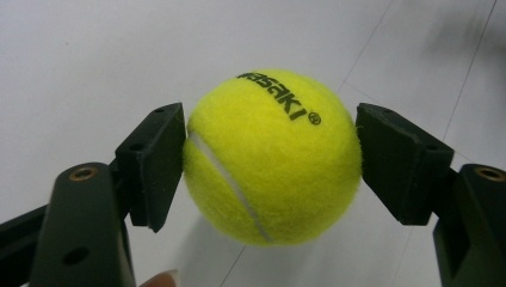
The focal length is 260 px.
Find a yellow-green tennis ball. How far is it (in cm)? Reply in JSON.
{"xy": [272, 157], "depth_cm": 6.6}
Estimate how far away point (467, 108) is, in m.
0.23
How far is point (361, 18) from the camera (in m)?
0.25
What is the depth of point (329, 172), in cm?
7.0
